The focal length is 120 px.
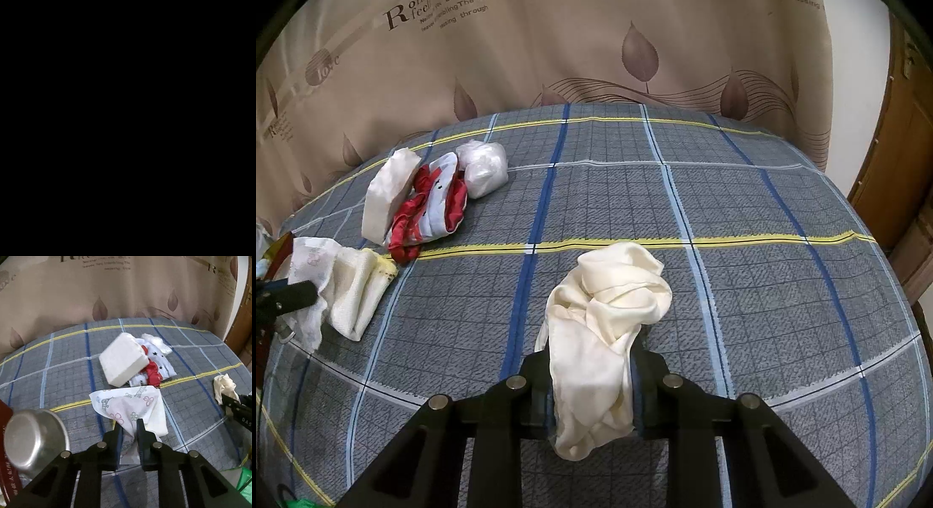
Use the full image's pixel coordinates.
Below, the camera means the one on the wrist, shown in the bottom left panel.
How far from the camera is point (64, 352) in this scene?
0.845 ft

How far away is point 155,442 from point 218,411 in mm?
188

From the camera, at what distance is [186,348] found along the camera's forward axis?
0.299 m

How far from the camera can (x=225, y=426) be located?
15.5cm

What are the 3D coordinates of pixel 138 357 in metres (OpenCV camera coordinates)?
(0.018, -0.035, 0.165)

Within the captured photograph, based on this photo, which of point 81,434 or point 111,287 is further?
point 111,287

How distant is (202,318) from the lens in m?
0.431

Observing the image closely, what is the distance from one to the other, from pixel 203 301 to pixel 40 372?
64.4 cm

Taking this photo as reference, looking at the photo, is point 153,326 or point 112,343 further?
point 153,326

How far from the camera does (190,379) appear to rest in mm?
223

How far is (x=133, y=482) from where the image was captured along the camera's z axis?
10.8 cm

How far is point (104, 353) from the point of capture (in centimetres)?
21.3

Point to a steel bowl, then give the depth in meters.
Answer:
(33, 436), 0.101 meters

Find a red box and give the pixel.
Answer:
[1,430]

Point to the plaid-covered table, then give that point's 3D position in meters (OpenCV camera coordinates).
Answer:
(53, 372), at (-0.154, -0.023, 0.218)

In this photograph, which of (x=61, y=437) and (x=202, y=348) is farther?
(x=202, y=348)

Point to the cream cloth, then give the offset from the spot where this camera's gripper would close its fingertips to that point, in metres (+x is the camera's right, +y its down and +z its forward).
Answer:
(223, 383), offset (0.201, -0.043, 0.059)

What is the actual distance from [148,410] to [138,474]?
8.6cm

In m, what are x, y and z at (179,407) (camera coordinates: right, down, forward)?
(0.088, 0.041, 0.182)

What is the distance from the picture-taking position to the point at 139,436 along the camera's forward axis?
88mm

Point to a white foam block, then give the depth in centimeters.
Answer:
[123, 360], 17.7 centimeters

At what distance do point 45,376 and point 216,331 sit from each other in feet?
2.233
